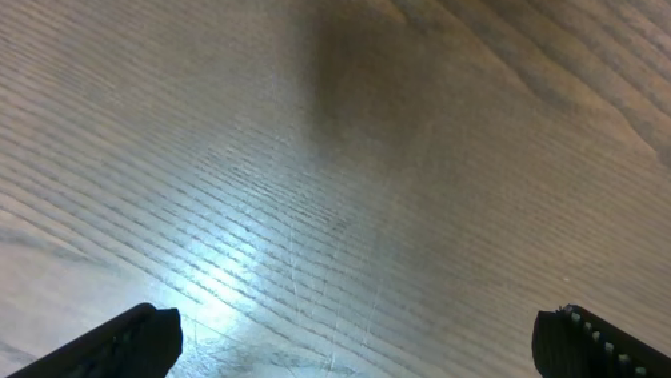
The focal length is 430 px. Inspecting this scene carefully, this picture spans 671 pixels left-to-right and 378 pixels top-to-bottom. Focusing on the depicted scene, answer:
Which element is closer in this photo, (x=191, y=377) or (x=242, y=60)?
(x=242, y=60)

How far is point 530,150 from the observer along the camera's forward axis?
0.748 ft

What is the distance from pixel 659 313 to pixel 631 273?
3.2 centimetres

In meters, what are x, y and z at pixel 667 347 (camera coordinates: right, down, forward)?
(0.200, 0.096, 0.249)

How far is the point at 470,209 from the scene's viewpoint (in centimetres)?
23.3

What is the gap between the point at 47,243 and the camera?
0.23 meters

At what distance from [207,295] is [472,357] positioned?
6.02 inches

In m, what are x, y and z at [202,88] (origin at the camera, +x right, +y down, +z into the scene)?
(-0.067, -0.050, 0.220)

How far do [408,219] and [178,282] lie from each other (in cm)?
12.7

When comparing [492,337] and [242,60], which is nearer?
[242,60]

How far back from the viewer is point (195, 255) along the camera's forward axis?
0.23m

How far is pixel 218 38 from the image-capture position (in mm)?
216

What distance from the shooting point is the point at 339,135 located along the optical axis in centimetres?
22.5

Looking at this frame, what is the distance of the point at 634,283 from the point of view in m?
0.24

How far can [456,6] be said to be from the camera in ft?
0.71

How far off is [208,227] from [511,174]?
0.16 meters

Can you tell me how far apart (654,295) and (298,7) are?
0.847ft

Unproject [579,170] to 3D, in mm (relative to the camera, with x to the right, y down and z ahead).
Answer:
(135, -10, 230)

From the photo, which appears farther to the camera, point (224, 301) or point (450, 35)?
point (224, 301)

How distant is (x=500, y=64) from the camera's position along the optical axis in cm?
22.0

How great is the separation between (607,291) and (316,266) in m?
0.17
